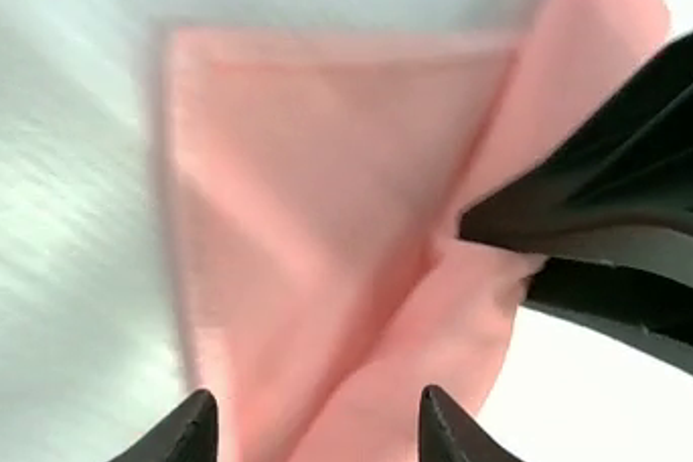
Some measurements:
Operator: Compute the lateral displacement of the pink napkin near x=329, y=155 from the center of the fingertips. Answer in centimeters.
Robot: right: 0.5 cm
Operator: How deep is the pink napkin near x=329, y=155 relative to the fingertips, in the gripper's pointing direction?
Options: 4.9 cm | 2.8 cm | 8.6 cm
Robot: 8.6 cm
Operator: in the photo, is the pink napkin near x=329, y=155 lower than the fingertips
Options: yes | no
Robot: no
